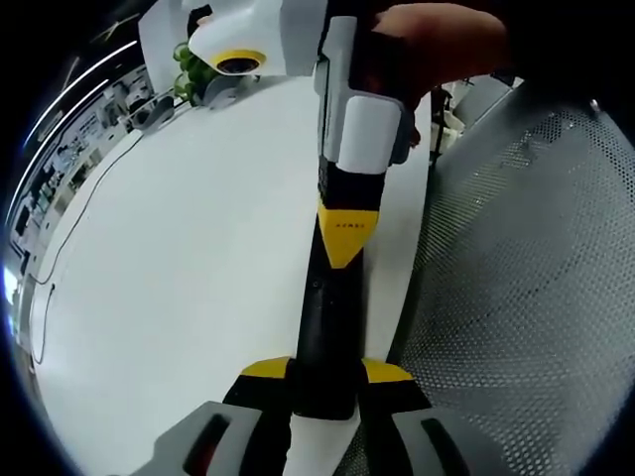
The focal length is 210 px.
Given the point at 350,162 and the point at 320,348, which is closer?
the point at 350,162

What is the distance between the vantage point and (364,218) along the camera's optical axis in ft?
0.317

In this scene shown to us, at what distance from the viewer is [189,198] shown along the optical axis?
0.200 m

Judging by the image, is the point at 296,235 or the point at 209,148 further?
the point at 209,148

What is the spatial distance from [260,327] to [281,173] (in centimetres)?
15.9

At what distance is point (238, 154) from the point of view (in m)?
0.237

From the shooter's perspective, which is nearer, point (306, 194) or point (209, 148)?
point (306, 194)

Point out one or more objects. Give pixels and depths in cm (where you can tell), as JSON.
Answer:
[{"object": "plain white tabletop", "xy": [179, 278], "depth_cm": 15.1}, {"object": "thin dark cable", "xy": [77, 221]}, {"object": "small green plant", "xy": [190, 67]}]

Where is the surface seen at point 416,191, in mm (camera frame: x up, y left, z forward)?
(65, -90, 195)

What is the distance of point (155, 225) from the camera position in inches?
7.21

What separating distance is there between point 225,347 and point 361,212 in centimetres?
12.5

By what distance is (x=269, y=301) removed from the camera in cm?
14.2

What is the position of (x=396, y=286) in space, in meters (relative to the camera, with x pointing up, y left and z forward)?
(-0.022, -0.050, 0.146)

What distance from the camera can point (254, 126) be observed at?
0.917 feet

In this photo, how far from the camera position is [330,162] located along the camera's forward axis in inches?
3.09

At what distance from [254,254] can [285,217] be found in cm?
4.3

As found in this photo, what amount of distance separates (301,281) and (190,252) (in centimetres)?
11.0

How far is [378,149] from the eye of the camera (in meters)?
0.068
